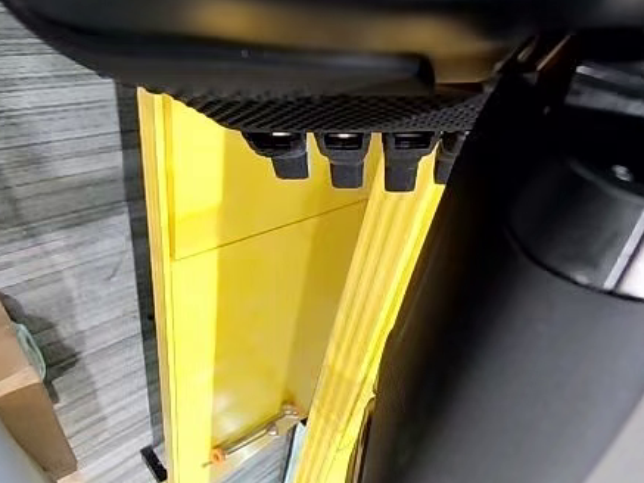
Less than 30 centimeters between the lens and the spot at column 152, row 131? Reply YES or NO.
NO

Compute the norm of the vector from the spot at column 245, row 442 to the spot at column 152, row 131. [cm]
about 89.9 centimeters

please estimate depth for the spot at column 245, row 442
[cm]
about 122.3 centimeters

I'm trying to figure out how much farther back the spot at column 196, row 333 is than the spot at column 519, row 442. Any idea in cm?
about 79.2 centimeters

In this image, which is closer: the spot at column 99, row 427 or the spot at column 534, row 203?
the spot at column 534, row 203

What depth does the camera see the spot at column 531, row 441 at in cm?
about 7.0 centimeters

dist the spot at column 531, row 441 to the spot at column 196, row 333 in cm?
about 84.4 centimeters

